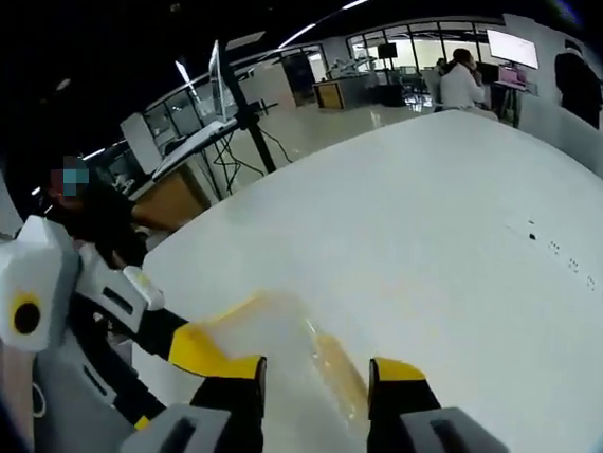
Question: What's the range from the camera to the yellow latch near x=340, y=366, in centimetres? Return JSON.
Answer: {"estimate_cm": 16.5}

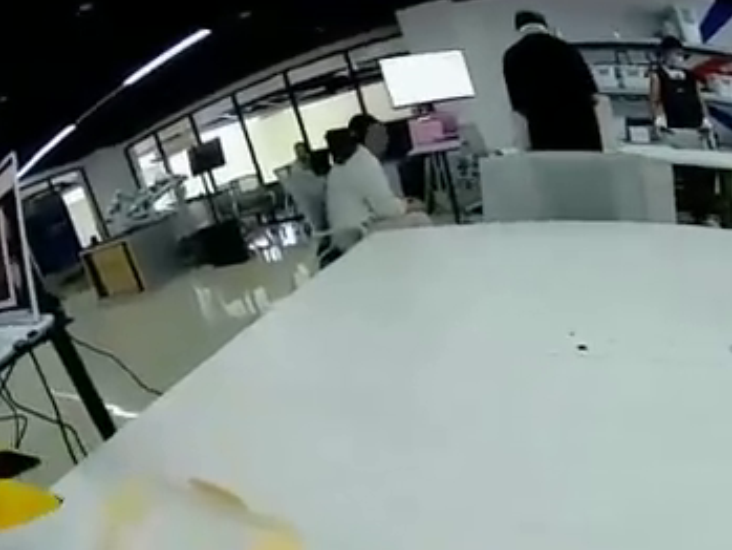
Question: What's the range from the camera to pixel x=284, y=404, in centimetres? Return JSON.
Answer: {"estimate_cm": 45.4}

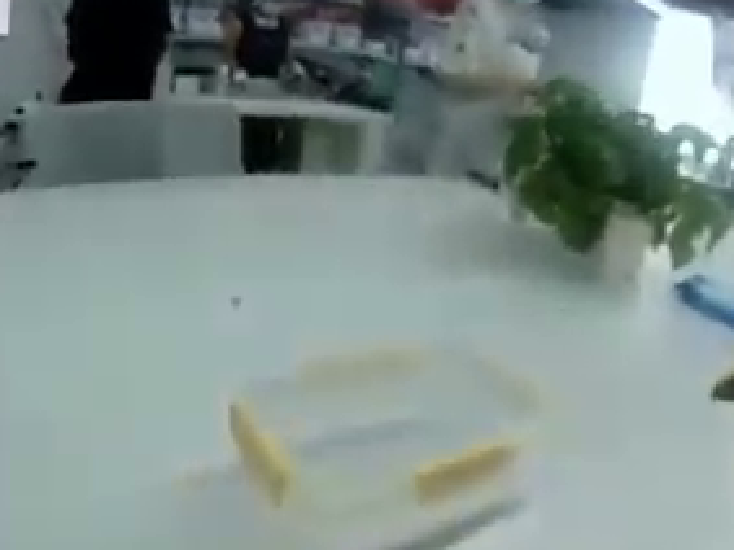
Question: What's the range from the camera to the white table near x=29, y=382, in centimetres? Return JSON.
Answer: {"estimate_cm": 39.4}

